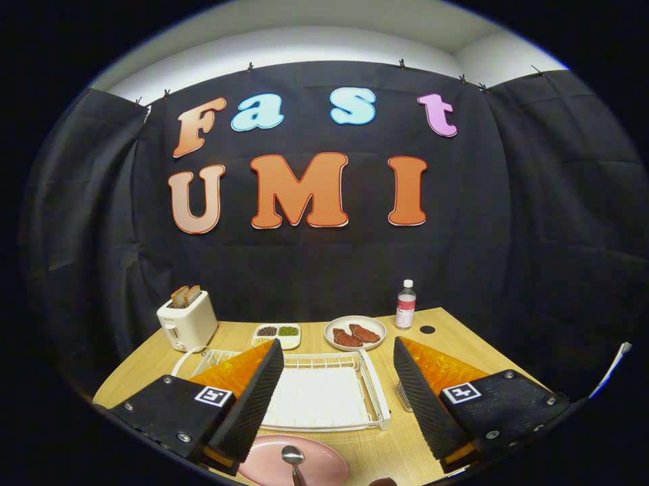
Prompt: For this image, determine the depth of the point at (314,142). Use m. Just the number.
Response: 0.732

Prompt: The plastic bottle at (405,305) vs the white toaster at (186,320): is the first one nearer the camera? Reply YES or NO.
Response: NO

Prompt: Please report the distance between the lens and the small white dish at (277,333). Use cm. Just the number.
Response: 62.8

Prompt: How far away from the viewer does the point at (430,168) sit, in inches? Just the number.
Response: 29.6

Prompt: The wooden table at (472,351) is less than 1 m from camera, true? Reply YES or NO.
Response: YES

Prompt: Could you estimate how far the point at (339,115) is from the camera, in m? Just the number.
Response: 0.720

